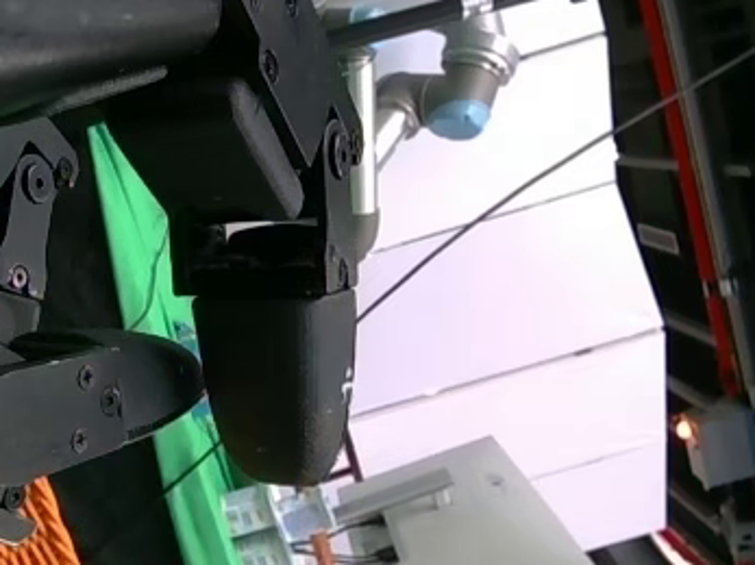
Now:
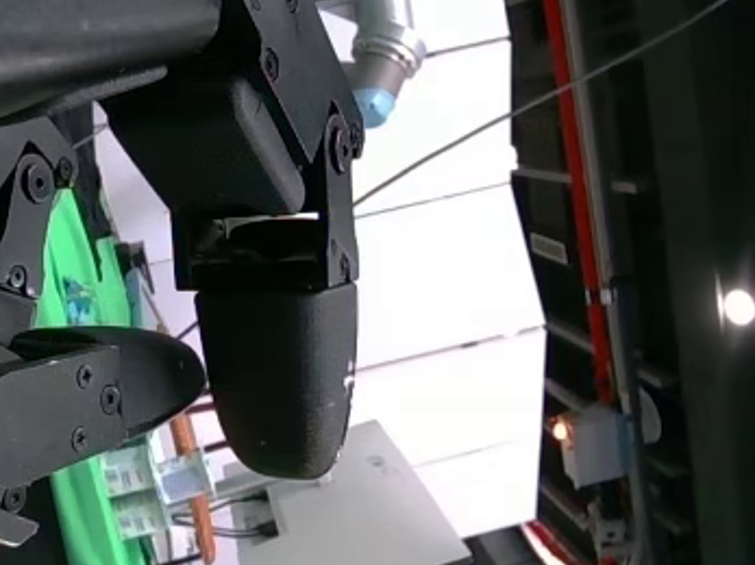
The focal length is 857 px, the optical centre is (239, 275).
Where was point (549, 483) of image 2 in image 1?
[678, 487]
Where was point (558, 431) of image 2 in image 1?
[681, 430]
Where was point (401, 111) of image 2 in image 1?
[496, 121]
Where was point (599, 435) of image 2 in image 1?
[727, 432]
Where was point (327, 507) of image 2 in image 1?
[447, 530]
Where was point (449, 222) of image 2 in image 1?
[553, 227]
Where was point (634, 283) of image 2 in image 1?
out of view
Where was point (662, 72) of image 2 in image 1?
out of view
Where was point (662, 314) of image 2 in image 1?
out of view
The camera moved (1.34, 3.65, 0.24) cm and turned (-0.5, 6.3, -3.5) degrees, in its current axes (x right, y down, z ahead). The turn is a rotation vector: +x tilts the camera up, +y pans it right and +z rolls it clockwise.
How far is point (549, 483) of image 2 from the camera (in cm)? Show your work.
Same point in image 1: (678, 487)
Lens distortion: small
With the camera's turn undone = (678, 487) rotated by (0.5, -6.3, 3.5) degrees = (552, 492)
Parallax in y = 492 - 483 = 9 px, too small to triangulate
Depth ≈ 499.8 cm
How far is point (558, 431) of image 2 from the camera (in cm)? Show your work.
Same point in image 1: (681, 430)
Lens distortion: small
With the camera's turn undone = (681, 430) rotated by (0.5, -6.3, 3.5) degrees = (558, 438)
Parallax in y = 438 - 431 = 7 px, too small to triangulate
Depth ≈ 445.0 cm
